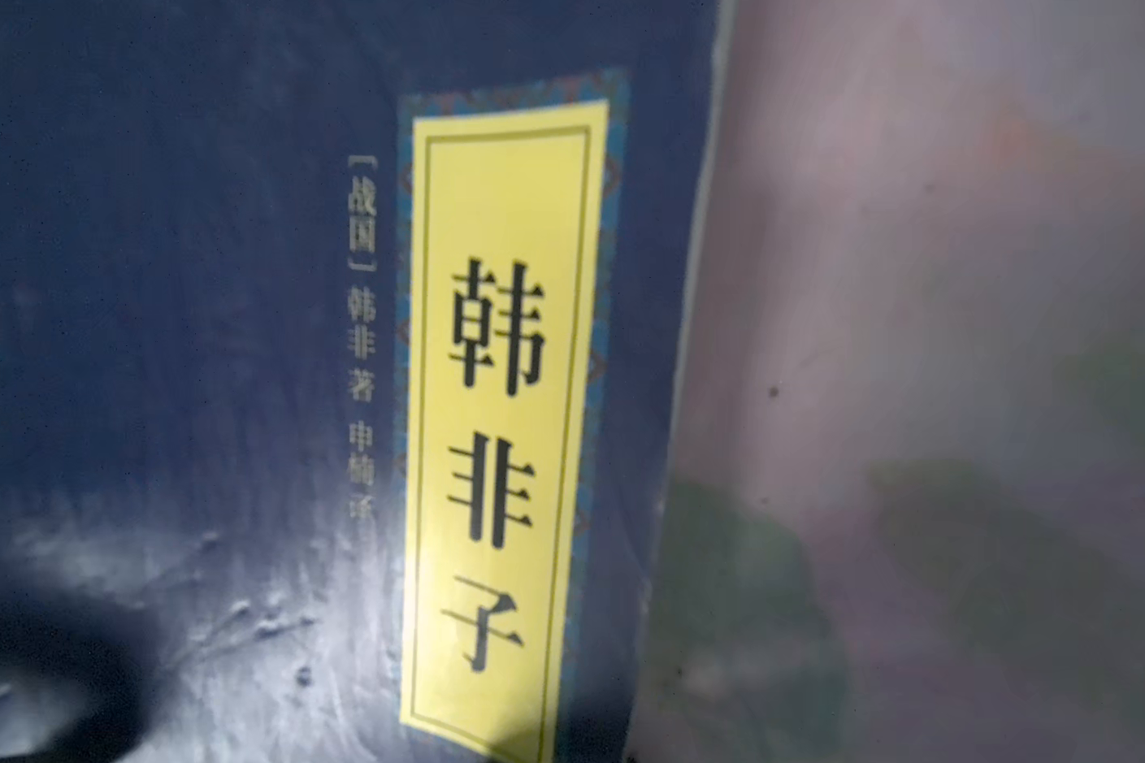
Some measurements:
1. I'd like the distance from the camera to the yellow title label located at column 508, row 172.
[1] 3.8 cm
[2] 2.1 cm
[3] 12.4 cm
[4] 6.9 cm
4
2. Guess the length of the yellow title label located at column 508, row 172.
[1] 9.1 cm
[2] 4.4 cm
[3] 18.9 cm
1
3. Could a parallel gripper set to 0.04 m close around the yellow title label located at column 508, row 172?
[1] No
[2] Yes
2
